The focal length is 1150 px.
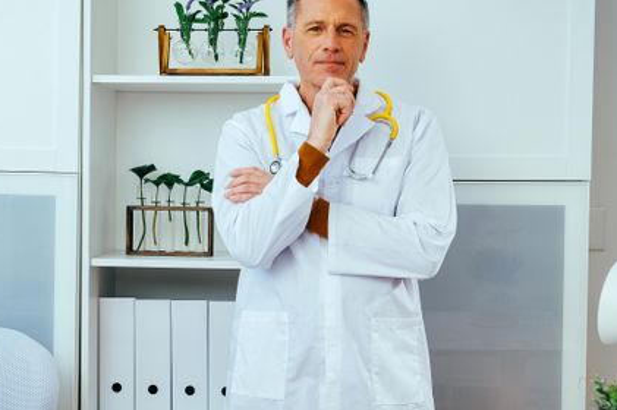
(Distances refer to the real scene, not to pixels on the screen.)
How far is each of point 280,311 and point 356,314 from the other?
171mm

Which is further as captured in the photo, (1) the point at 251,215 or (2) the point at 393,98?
(2) the point at 393,98

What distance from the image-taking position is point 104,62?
328 cm

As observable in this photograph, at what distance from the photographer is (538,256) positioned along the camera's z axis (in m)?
3.05

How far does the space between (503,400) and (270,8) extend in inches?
51.7

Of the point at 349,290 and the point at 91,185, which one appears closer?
the point at 349,290

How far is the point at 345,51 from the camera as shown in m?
2.64

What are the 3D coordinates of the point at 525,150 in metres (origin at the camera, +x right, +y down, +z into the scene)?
(0.56, -0.14, 3.02)

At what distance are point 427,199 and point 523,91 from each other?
0.57m

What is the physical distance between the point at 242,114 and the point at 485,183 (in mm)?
714

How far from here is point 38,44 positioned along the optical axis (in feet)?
10.0

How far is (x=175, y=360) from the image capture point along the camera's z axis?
3.19 m

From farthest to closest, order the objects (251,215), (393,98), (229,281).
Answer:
(229,281), (393,98), (251,215)

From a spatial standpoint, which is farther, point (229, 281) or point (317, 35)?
point (229, 281)

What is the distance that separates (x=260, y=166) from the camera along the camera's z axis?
8.70 feet

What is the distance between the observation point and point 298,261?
2579 mm

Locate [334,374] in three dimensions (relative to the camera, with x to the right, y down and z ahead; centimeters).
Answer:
(6, 37, 251)

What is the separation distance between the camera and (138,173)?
3.31 meters

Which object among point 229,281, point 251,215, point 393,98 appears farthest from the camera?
point 229,281

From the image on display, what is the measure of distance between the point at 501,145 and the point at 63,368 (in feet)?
4.30

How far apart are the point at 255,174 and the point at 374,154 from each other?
29cm

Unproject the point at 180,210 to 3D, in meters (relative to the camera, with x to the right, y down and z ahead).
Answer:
(-0.36, 0.01, 3.25)

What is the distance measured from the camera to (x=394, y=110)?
2.71m
